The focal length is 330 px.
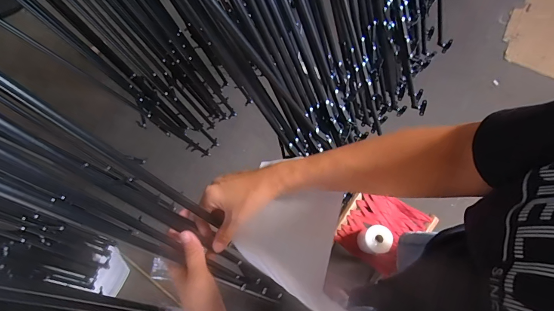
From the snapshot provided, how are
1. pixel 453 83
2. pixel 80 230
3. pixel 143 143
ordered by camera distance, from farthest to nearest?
pixel 453 83
pixel 143 143
pixel 80 230

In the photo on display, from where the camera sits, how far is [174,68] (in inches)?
31.63

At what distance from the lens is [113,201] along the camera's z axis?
2.484 ft

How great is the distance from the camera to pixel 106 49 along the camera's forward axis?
698 millimetres

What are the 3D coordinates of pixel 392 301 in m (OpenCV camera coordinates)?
(0.138, 0.176, 0.396)

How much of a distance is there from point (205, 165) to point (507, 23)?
1578 millimetres

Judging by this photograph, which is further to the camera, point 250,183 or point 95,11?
point 95,11

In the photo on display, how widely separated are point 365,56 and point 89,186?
0.635 m

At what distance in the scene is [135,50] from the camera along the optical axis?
0.727m

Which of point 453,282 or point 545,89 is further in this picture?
point 545,89

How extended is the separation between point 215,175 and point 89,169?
2.450ft

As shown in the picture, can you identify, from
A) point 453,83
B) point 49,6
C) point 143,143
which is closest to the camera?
point 49,6

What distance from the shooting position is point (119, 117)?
4.200 feet

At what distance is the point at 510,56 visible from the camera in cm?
153.1

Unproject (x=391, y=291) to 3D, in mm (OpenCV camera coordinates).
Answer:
(143, 170, 410)

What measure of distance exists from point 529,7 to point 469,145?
1.833 m

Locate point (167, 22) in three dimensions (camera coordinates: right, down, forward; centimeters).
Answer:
(-24.3, -29.6, 73.4)

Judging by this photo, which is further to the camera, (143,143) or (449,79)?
(449,79)

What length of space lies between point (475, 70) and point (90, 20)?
60.41 inches

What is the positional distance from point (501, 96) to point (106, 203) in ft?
5.393

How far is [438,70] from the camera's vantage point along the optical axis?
1475mm

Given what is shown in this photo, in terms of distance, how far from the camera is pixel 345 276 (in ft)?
3.868

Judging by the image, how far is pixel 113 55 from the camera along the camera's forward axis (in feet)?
2.342
